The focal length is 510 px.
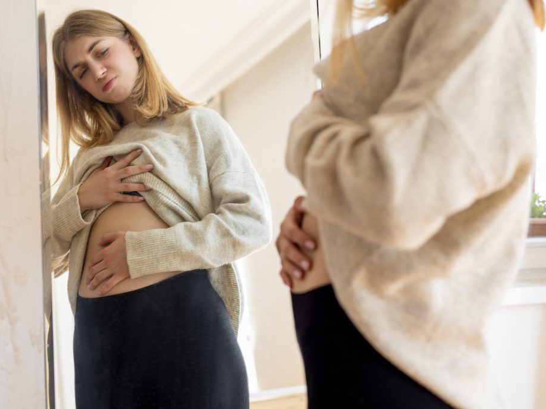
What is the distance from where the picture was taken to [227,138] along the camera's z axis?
1011 mm

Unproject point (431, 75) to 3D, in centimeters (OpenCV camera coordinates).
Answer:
(13, -10, 41)

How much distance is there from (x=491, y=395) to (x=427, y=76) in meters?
0.35

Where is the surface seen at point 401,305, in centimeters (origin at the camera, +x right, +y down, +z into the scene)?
(12, 10, 49)

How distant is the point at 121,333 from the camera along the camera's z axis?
0.96 m

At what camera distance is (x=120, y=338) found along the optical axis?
96 cm

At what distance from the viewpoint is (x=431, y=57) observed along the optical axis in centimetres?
42

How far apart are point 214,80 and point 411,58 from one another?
2.15ft

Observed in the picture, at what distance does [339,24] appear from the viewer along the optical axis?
532 mm

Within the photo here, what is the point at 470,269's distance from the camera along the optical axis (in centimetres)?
47

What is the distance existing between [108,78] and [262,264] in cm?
47

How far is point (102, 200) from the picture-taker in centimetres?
98

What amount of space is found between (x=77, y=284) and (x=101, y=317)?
0.30 feet

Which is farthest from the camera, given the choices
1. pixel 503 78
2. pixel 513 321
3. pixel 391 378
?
pixel 513 321

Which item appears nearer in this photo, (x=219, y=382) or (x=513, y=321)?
(x=219, y=382)

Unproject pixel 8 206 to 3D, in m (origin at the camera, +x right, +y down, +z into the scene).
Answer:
(-0.52, 0.00, 1.01)

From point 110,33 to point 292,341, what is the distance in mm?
711

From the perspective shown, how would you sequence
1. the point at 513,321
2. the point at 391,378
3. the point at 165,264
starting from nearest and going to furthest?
1. the point at 391,378
2. the point at 165,264
3. the point at 513,321

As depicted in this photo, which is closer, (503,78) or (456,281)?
(503,78)

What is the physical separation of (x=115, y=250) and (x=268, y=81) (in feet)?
1.51

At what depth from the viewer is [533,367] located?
124cm

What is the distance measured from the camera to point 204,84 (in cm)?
104

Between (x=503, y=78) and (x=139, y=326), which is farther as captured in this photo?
(x=139, y=326)
